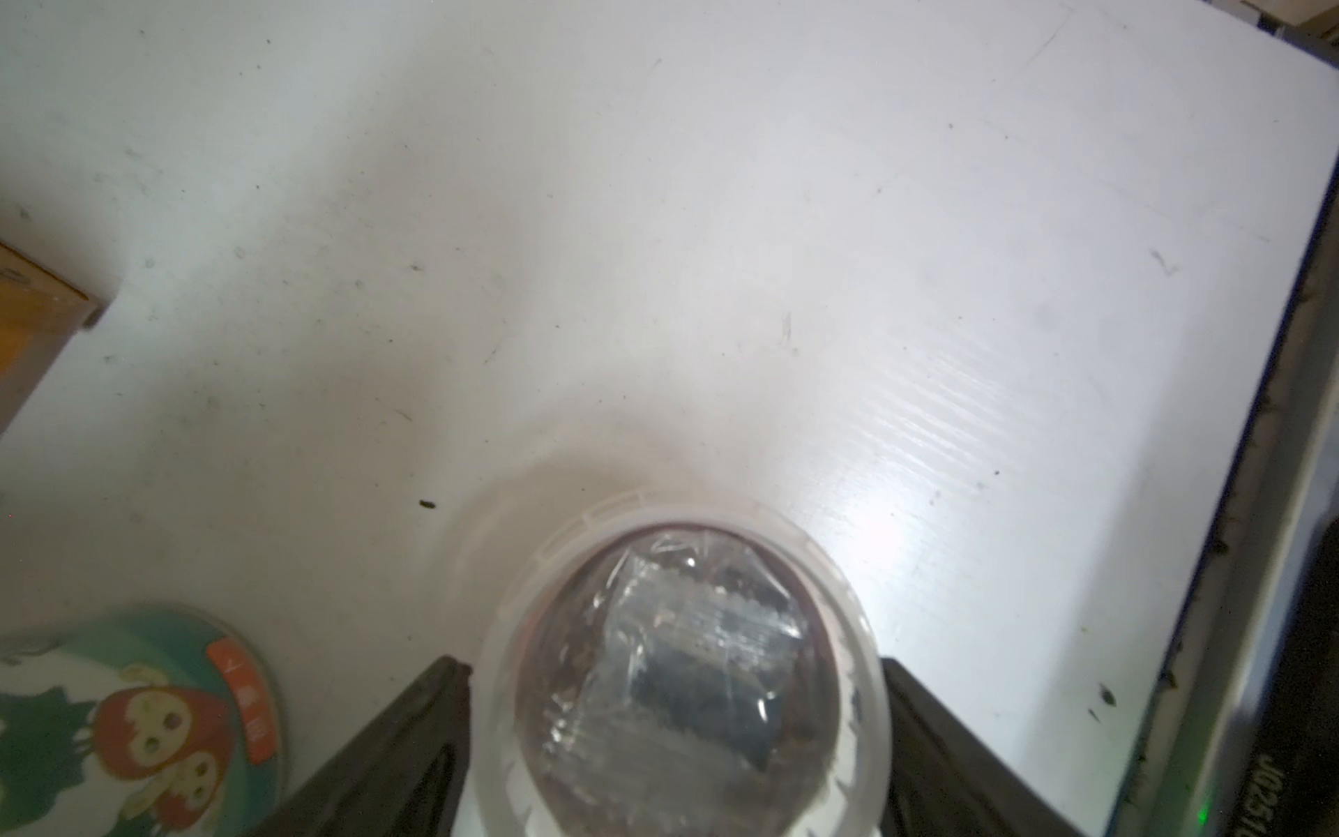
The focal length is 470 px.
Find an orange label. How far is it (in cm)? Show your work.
Pixel: (239, 672)
Endpoints: (222, 638), (270, 757)
Span in the image = √((270 − 222)² + (757 − 638)²) = 128 px
Real span ≈ 3.2 cm
Distance from the camera = focal length × real span ÷ span in the image = 470 × 3.2 ÷ 128 = 11.8 cm
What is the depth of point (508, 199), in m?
0.148
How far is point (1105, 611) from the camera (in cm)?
13.9
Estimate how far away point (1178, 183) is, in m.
0.157
